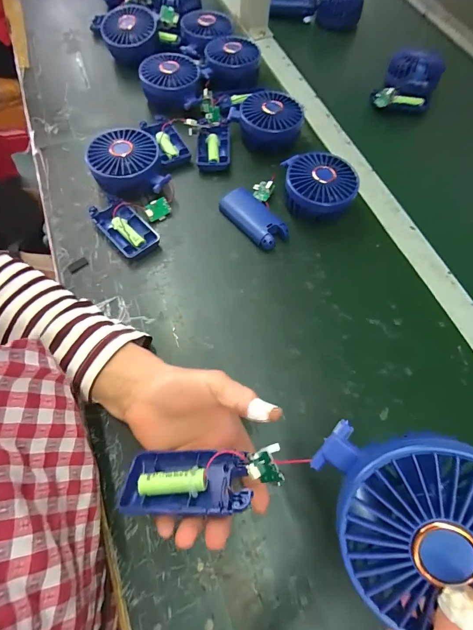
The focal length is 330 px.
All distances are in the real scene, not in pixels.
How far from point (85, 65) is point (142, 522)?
68.0 centimetres

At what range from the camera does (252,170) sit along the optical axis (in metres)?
0.45

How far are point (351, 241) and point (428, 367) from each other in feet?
0.56

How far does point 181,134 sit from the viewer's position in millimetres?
463

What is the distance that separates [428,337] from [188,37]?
1.906 feet

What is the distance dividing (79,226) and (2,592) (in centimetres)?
35.2

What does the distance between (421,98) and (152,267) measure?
0.52 meters

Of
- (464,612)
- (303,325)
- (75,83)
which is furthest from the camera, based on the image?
(75,83)

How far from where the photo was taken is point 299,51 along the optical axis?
26.24 inches

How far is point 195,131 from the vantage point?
0.45 m

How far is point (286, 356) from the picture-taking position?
1.137 ft

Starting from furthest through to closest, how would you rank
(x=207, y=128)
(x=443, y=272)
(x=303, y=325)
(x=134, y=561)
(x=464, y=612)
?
(x=207, y=128), (x=443, y=272), (x=303, y=325), (x=134, y=561), (x=464, y=612)

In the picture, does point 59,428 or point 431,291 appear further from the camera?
point 431,291

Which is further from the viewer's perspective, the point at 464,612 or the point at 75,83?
the point at 75,83

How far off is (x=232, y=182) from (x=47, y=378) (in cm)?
33.2

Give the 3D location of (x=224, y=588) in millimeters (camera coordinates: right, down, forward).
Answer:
(-9, 218, 261)

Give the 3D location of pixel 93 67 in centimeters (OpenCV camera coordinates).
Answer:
(-24.1, -41.6, 54.7)

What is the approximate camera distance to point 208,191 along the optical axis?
0.44 meters

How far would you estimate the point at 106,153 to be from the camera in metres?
0.40

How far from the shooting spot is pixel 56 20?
23.25 inches

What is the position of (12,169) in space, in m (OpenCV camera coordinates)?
(-0.896, -0.582, 1.308)

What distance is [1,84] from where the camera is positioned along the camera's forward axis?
789 mm

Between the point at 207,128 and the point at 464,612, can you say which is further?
the point at 207,128
